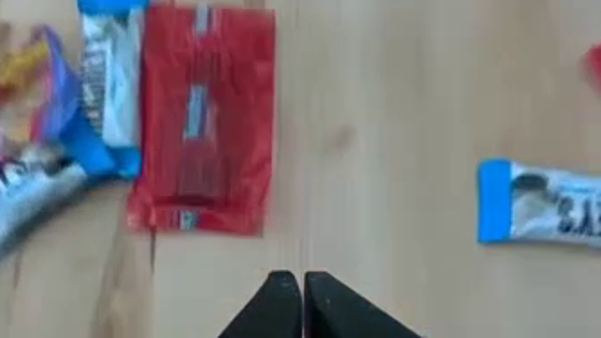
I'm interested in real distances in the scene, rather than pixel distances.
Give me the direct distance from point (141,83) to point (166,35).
Approximately 3.0 cm
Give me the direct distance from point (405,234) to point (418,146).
Approximately 4.0 cm
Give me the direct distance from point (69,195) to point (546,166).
Approximately 19.6 cm
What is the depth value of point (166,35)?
Approximately 26.7 cm
